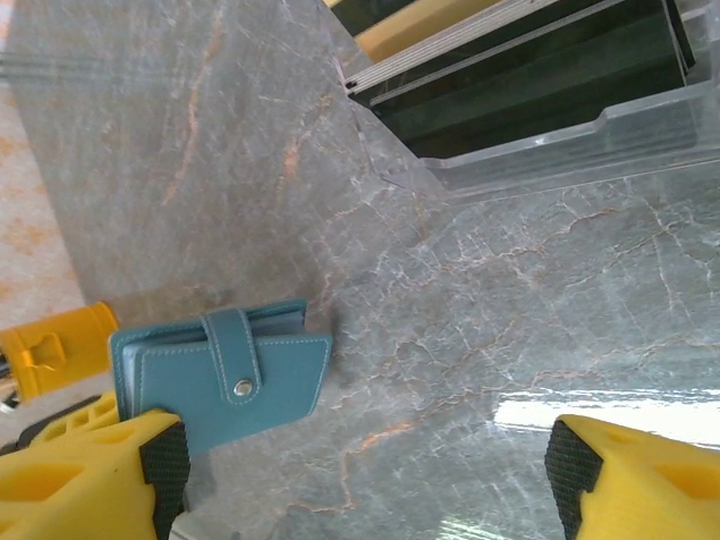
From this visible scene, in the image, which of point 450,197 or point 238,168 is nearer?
point 450,197

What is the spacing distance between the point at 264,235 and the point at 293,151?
0.216 feet

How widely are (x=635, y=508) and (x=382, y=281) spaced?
0.177m

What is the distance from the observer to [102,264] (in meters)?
0.551

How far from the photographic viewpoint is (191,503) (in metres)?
0.552

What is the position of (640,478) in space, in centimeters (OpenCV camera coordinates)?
(4.1, 3.1, 6.4)

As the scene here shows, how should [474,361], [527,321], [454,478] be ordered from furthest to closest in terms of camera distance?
[454,478], [474,361], [527,321]

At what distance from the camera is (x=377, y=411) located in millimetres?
267

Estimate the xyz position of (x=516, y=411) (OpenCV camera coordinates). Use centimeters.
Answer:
(7.1, 6.4, 20.1)

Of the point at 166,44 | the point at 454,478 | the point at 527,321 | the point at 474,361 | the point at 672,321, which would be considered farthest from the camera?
the point at 166,44

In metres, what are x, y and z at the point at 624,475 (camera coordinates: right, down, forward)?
(0.040, 0.031, 0.067)

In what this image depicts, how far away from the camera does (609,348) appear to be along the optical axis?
0.166 metres

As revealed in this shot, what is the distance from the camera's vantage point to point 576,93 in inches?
4.59

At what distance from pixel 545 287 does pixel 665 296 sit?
0.041m

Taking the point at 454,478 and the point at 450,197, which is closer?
the point at 450,197

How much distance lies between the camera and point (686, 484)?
0.230 feet

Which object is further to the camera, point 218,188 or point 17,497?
point 218,188

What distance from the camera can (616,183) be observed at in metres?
0.150

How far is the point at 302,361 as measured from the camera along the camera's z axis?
0.246 metres

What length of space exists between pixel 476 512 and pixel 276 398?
0.404 feet

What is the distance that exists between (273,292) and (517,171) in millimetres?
192

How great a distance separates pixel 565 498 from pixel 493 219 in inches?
4.71

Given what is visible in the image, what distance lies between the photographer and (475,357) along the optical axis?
208mm
